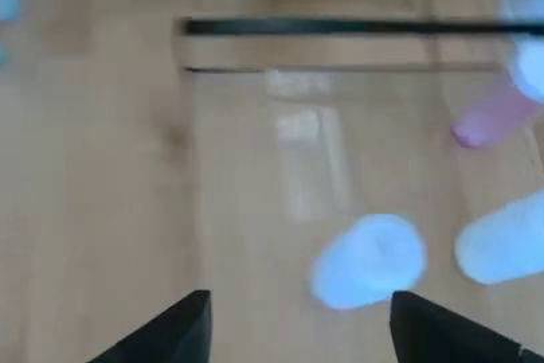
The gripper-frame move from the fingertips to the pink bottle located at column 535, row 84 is eleven centimetres right, five centimetres up and eleven centimetres forward.
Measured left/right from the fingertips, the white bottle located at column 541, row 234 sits eleven centimetres right.
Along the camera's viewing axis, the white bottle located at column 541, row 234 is eighteen centimetres out.
